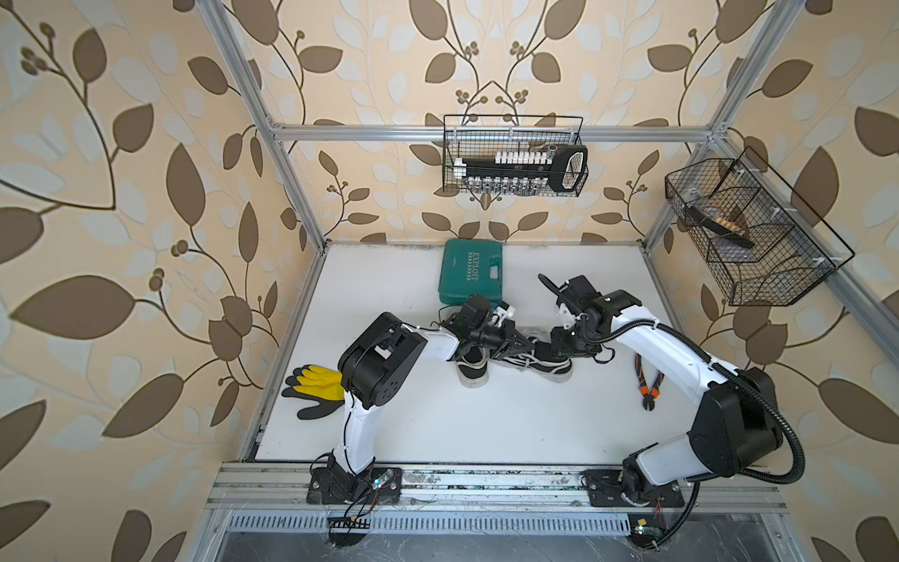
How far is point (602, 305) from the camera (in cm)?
61.0
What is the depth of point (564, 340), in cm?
76.6
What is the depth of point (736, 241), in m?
0.768
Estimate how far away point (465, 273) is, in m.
1.082
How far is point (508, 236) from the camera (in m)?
1.250
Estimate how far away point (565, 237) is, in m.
1.250
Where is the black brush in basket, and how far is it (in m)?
(715, 219), 0.766 m
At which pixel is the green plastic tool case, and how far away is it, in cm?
(470, 268), 109.2 cm
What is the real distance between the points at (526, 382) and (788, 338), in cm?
57.7
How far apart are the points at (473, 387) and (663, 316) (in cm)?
62.9
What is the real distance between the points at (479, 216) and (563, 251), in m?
0.324
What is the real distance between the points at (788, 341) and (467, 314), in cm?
69.4
